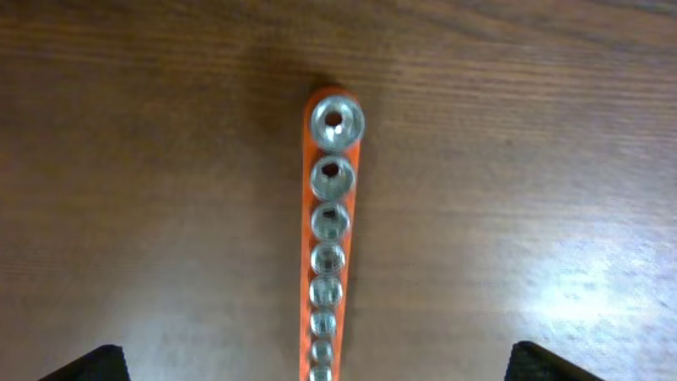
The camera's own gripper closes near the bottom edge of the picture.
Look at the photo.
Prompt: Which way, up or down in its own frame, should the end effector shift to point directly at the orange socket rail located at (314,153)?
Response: Up.

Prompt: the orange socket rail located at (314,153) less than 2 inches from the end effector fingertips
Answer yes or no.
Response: No.

